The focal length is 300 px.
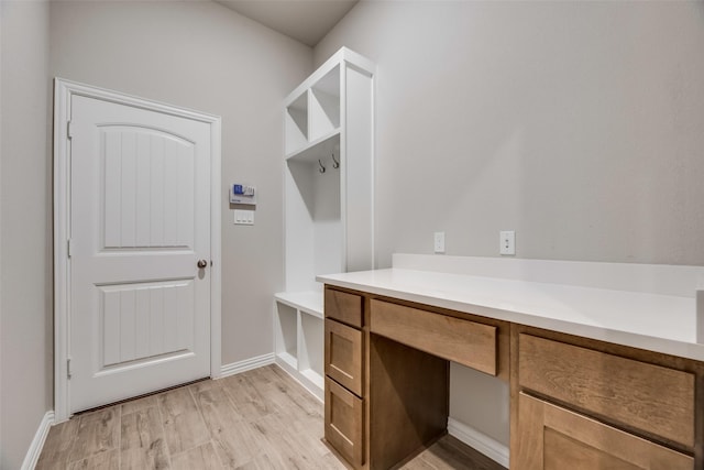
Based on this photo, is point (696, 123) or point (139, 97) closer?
point (696, 123)

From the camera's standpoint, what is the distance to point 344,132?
194cm

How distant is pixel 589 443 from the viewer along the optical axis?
2.32 ft

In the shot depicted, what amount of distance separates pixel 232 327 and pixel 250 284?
14.0 inches

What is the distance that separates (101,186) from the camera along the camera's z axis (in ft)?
6.20

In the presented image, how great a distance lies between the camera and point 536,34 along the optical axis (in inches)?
52.1

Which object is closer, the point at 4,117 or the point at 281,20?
the point at 4,117

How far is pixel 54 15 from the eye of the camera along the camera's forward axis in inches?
69.2

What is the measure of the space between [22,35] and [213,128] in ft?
3.48

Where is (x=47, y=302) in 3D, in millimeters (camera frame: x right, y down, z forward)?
(-1751, 386, 1721)

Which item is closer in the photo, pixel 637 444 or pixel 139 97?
pixel 637 444

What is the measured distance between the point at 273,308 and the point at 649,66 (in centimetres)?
262

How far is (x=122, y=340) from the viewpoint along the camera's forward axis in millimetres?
1953

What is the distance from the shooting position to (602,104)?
3.77 feet

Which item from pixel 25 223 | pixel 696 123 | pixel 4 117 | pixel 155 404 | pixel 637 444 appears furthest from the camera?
pixel 155 404

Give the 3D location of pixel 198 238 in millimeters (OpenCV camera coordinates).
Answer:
(-1143, 25, 2227)

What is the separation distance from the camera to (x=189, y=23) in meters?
2.23

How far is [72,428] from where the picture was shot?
5.53ft

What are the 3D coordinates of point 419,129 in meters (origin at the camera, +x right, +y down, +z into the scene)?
(0.41, -0.65, 1.83)

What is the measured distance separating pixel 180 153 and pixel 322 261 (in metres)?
1.38

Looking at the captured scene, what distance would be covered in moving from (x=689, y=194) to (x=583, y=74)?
58 centimetres

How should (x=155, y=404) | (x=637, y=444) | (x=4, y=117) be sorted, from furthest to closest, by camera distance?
(x=155, y=404) → (x=4, y=117) → (x=637, y=444)

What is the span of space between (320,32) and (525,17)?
185cm
